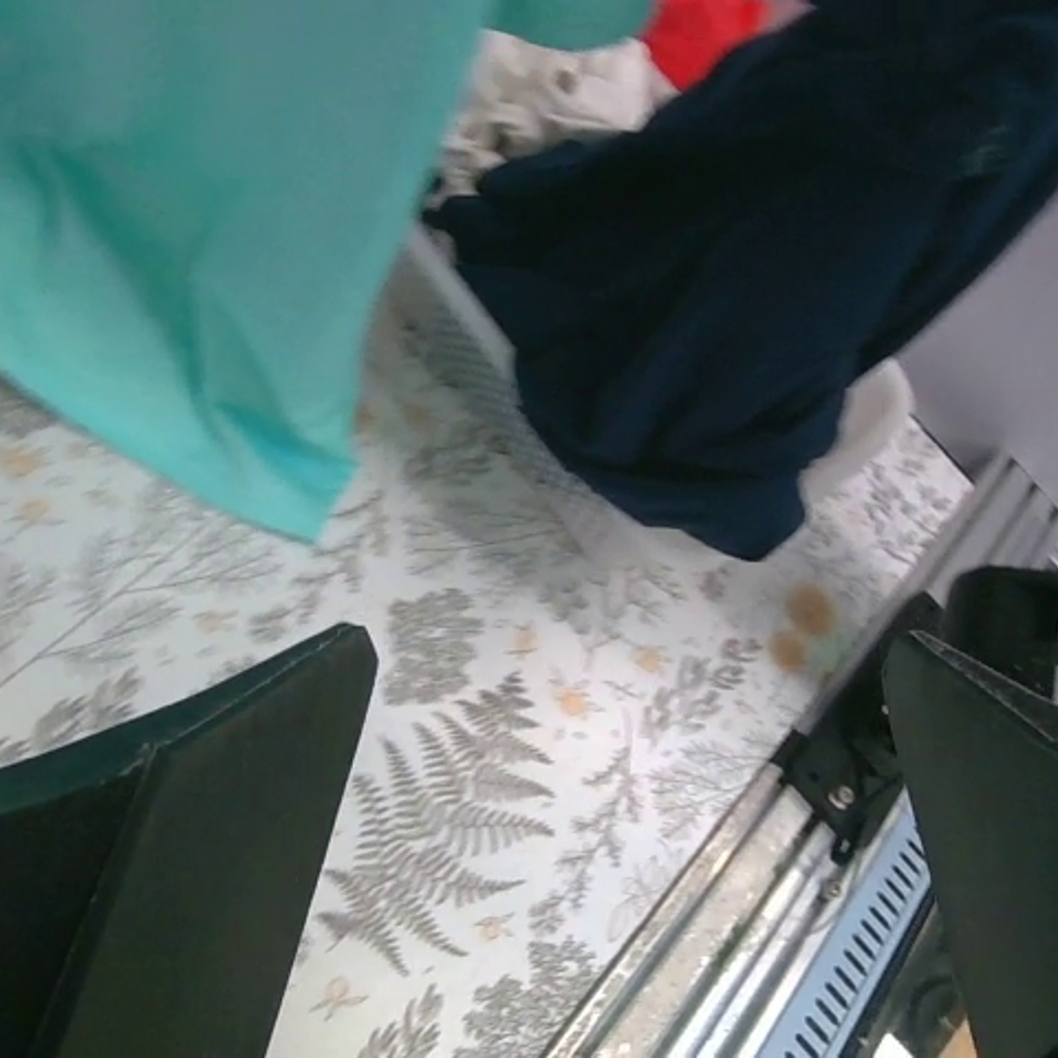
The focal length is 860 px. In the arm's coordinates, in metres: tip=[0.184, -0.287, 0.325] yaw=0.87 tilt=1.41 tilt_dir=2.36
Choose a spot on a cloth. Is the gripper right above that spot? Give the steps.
Cloth: pixel (627, 314)
Spot straight below the gripper: (324, 882)
Gap right in the picture ≈ 0.076 m
Gap up in the picture ≈ 0.253 m
Picture right, in the arm's axes = (cos(yaw), sin(yaw)) = (cos(0.87), sin(0.87)) = (0.645, 0.764)
Picture up, in the arm's axes = (-sin(yaw), cos(yaw)) = (-0.764, 0.645)
Move = gap right × picture right + gap up × picture up = 0.076 × (0.645, 0.764) + 0.253 × (-0.764, 0.645) = (-0.144, 0.221) m
Target = tip + move = (0.184, -0.287) + (-0.144, 0.221) = (0.040, -0.066) m
Distance to move = √((-0.144)² + 0.221²) = 0.264 m
Lined up (within 0.02 m)? 0.264 ≥ 0.02, so no
